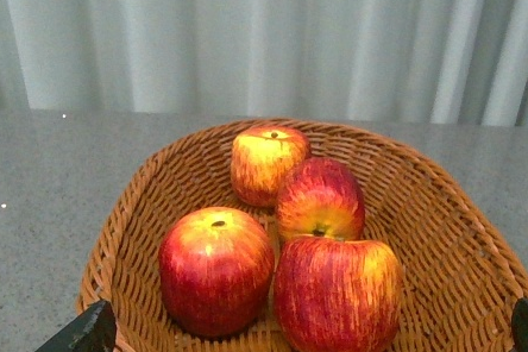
**Question:** Distance the end effector must still advance to come level with the gripped apple at pixel (217, 253)?
**Answer:** approx. 133 mm

**Question:** need to line the fingers up with the gripped apple at pixel (217, 253), which way, left or right?
**Answer:** left

